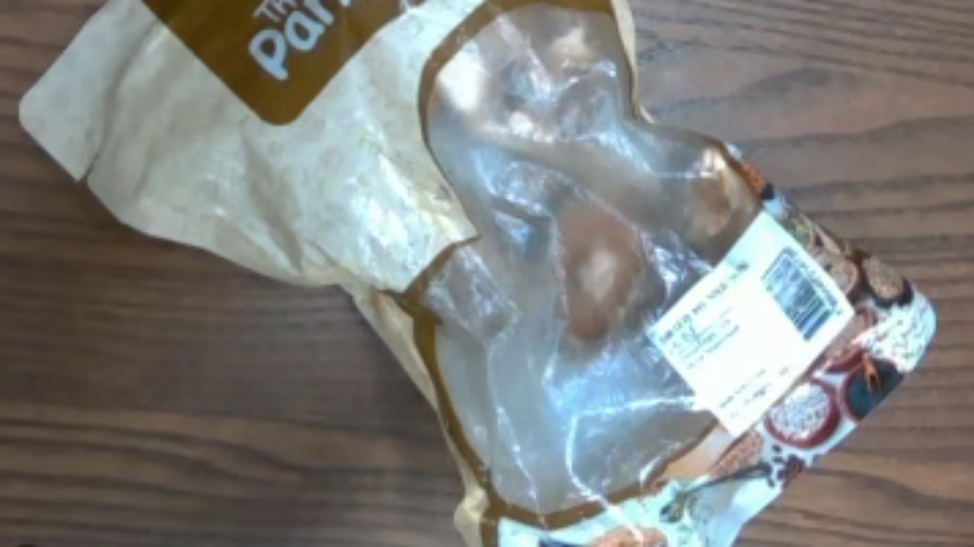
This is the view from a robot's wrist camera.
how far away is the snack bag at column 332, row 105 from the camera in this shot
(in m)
It's 0.199 metres away.
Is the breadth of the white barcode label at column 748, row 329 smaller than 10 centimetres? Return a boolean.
true
